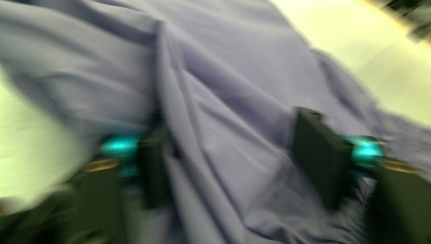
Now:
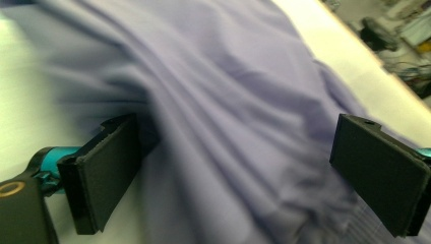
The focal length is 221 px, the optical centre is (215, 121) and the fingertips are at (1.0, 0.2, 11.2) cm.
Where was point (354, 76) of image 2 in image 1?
[370, 55]
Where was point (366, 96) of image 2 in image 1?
[387, 76]
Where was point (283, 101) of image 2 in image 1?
[265, 117]
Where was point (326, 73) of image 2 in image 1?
[328, 64]
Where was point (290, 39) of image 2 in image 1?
[278, 32]
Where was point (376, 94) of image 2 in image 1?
[401, 70]
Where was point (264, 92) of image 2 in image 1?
[248, 110]
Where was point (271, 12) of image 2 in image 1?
[255, 3]
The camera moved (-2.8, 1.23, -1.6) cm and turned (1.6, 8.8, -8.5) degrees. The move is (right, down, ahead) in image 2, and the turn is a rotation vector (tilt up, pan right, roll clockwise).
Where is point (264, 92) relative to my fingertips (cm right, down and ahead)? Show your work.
Same point in image 1: (248, 110)
Lens distortion: small
Corrected for the turn = (248, 110) rotated by (-1.6, -8.8, 8.5) degrees = (215, 119)
Parallax in x = 215 - 264 = -49 px
Pixels from centre = 215 - 215 = 0 px
Depth = (focal length * move right - pixels from centre * move ahead) / parallax = (221 * (-2.8) - 0 * (-1.6)) / (-49) = (-618.8 - 0) / (-49) = -618.8 / (-49) = 12.6 cm
Right of the camera = (x - centre x) * depth / focal length = (264 - 215) * 12.6 / 221 = 2.8 cm
Down from the camera = (y - centre y) * depth / focal length = (92 - 121) * 12.6 / 221 = -1.7 cm
Offset = (right, down, depth) - fingertips = (2.8, -1.7, 12.6) - (1.0, 0.2, 11.2) = (1.8, -1.9, 1.4) cm
Between the fingers? no
